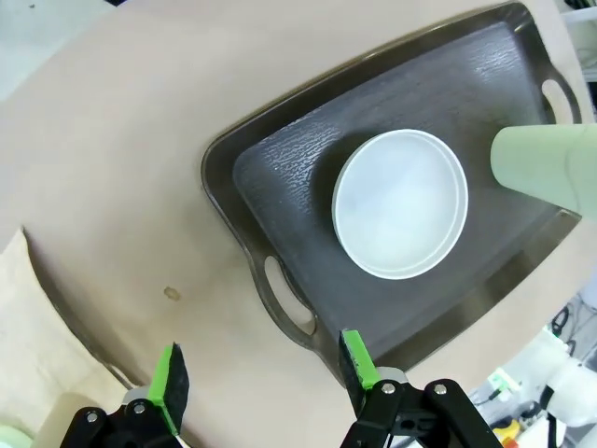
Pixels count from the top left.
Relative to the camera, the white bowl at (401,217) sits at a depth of 28.6 cm.
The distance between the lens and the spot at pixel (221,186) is 25.3 cm.
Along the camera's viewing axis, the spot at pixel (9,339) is 25.1 cm out.
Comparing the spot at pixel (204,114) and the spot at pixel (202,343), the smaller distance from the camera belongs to the spot at pixel (204,114).
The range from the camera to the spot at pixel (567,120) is 29.7 cm.
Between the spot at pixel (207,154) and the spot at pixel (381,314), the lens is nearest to the spot at pixel (207,154).
